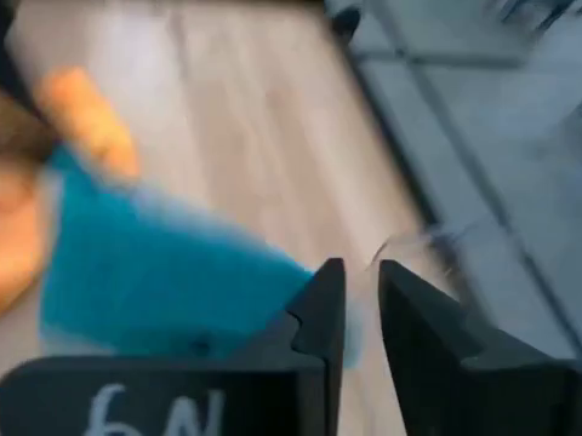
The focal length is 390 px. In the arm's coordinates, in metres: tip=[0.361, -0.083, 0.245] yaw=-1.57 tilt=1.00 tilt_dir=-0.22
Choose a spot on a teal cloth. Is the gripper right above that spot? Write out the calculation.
Teal cloth: pixel (166, 285)
Going straight down, the gripper lands at: (230, 410)
Offset right in the image ≈ -0.052 m
Offset up in the image ≈ 0.004 m
Image right, in the arm's axes = (cos(yaw), sin(yaw)) = (cos(-1.57), sin(-1.57)) = (0.001, -1.000)
Image up, in the arm's axes = (-sin(yaw), cos(yaw)) = (1.000, 0.001)
Move = offset right × image right + offset up × image up = -0.052 × (0.001, -1.000) + 0.004 × (1.000, 0.001) = (0.004, 0.052) m
Goal = tip + move = (0.361, -0.083) + (0.004, 0.052) = (0.365, -0.031) m
Distance to move = √(0.004² + 0.052²) = 0.052 m
Lined up (within 0.02 m)? 0.052 ≥ 0.02, so no
